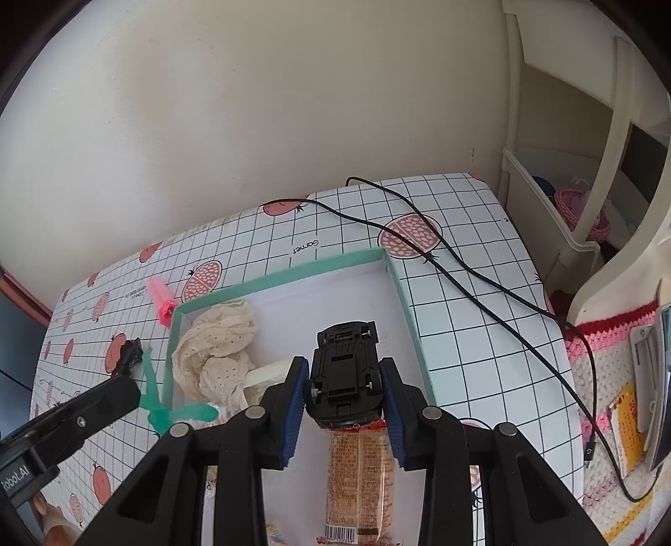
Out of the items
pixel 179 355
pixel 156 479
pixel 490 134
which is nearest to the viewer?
pixel 156 479

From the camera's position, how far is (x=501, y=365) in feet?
0.556

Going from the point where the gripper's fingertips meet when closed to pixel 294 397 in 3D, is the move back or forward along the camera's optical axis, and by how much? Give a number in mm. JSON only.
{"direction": "back", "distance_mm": 38}

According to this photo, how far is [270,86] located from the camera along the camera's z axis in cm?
25.6

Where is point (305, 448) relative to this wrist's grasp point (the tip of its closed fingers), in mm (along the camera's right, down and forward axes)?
(-27, 78, 41)

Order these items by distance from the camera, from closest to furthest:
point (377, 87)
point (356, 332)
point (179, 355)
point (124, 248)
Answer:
point (356, 332) → point (179, 355) → point (377, 87) → point (124, 248)

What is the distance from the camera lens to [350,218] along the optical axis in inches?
11.05

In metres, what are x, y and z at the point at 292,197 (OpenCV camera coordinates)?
(-0.082, -0.171, 0.419)

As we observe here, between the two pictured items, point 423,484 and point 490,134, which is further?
point 490,134

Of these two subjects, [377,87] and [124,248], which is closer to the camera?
[377,87]

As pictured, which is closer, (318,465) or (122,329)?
(318,465)

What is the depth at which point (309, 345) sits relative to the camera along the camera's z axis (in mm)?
215

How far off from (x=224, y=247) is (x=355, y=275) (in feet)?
0.648

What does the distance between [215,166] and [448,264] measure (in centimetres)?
38.7

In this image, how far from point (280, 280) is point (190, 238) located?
23.7 centimetres

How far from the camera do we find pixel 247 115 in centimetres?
29.1

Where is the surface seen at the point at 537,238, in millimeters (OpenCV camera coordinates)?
(274, -80, 275)

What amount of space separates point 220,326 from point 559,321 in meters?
0.293

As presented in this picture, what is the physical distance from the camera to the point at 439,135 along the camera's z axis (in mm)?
316

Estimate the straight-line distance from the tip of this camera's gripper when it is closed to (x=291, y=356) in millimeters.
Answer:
95

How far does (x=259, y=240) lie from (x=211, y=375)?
0.188 m

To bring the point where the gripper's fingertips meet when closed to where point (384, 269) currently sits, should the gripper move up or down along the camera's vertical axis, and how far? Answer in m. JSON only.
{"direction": "up", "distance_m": 0.061}

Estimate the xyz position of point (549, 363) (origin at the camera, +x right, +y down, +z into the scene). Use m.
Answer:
(0.165, 0.052, 0.148)

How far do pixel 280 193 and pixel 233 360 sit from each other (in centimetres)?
32.3

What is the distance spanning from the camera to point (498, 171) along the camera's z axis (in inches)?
13.67

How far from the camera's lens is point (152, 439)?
0.643ft

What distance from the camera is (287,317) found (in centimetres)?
23.5
